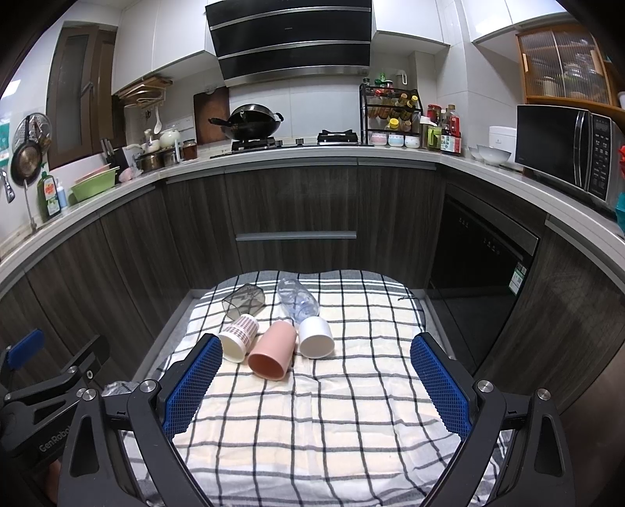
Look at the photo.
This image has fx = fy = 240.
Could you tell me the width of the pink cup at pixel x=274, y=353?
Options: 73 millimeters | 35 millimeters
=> 73 millimeters
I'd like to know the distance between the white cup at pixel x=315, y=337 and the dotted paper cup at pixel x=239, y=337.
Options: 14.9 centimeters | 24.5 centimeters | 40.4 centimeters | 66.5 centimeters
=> 14.9 centimeters
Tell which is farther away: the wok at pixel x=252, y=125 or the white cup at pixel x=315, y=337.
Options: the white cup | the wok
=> the wok
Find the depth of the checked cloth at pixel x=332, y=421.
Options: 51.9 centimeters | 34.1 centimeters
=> 34.1 centimeters
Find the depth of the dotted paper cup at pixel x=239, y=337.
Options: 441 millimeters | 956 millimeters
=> 441 millimeters
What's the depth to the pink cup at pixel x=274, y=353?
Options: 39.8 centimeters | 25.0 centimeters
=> 39.8 centimeters
